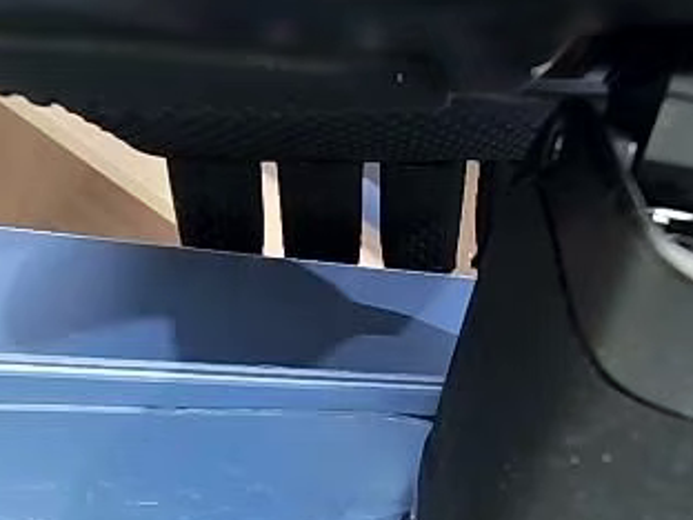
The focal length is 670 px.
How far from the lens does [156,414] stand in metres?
0.106

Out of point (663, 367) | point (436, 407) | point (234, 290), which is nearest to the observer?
point (663, 367)

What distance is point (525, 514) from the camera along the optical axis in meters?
0.072

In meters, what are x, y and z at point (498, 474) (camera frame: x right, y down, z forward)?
(0.017, 0.024, 0.074)

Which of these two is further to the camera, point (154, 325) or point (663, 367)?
point (154, 325)

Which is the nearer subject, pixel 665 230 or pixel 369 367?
pixel 665 230

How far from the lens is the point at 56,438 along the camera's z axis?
0.363ft

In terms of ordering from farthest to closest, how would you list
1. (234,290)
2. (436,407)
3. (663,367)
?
(234,290) > (436,407) > (663,367)

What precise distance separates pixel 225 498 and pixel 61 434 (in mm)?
29

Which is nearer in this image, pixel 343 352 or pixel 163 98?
pixel 163 98

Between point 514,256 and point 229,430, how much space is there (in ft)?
0.190

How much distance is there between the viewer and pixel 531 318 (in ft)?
0.224

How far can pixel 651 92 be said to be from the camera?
6.0cm

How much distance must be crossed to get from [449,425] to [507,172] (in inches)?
1.35

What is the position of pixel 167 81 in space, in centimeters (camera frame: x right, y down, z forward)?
(-1.7, -1.7, 6.6)

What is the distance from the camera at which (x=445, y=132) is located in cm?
9.0

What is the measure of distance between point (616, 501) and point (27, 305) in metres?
0.091

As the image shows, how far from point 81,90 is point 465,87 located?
0.038 meters

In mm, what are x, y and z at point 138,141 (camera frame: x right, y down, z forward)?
(-28, -16, 95)

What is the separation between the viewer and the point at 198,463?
0.112 meters

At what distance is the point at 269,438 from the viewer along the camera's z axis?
0.107m

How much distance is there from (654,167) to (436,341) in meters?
0.054

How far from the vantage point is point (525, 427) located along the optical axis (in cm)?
7.0
